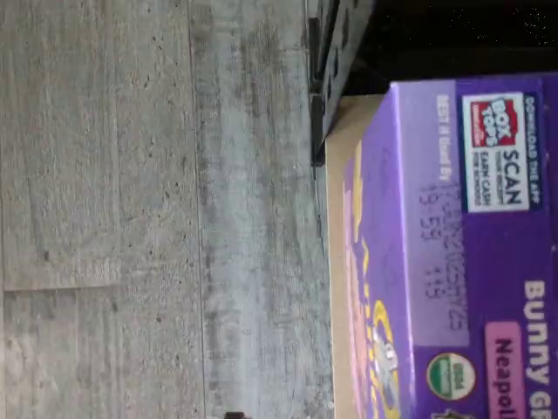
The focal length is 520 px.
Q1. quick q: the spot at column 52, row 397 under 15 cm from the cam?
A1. No

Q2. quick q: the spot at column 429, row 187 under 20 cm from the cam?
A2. Yes

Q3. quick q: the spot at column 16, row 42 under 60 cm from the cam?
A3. Yes

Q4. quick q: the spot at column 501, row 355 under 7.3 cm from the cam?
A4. No

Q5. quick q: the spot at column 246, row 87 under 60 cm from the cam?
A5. Yes

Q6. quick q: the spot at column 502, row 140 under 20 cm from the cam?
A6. Yes

